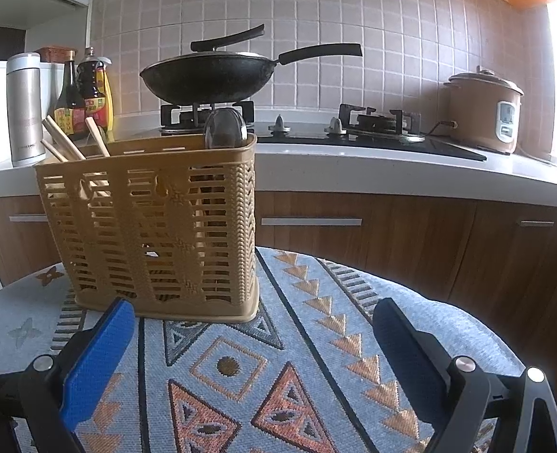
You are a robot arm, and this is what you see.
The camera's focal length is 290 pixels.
Q1. What's the spatial distance between the rice cooker at (484, 110) and the tan slotted utensil basket at (162, 232)? Answer in cm. Number only.
A1. 92.6

Q2. What's the spatial distance between the metal spoon bowl at (225, 129) and pixel (332, 66)? Answer in cm. Number only.
A2. 78.9

Q3. What's the spatial distance between the blue patterned cloth at (281, 413) and pixel (211, 78)? Answer in cm. Number only.
A3. 54.5

Q4. What's the spatial distance between pixel (140, 271) and pixel (127, 83)? Answer in cm. Number only.
A4. 88.8

Q5. What's the spatial distance between pixel (376, 57) and pixel (384, 98)? Answer in cm. Number only.
A5. 14.2

Q6. Which of the blue patterned cloth at (281, 413) and the rice cooker at (484, 110) is at the greater distance from the camera?
A6. rice cooker

Q7. depth of pixel (384, 98)
Answer in cm. Number only.
A7. 88.2

Q8. How far away does the tan slotted utensil basket at (162, 232) sit from the point where this was shot? Answer in cm. Number only.
A8. 20.1

